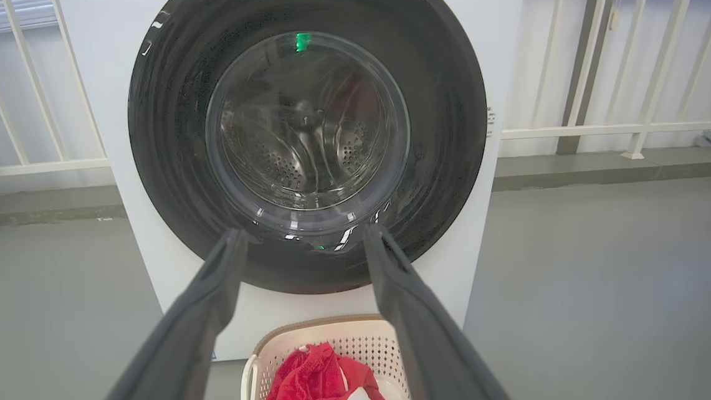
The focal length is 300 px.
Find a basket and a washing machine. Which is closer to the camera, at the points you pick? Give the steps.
Basket: at (359, 334), depth ≈ 54.2 cm
Washing machine: at (298, 81), depth ≈ 42.2 cm
Comparison: 42.2 < 54.2
Answer: washing machine
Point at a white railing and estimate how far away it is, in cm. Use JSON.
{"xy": [24, 168], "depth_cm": 126.1}
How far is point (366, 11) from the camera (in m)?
0.34
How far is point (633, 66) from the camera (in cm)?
122.5
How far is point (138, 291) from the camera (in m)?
0.83
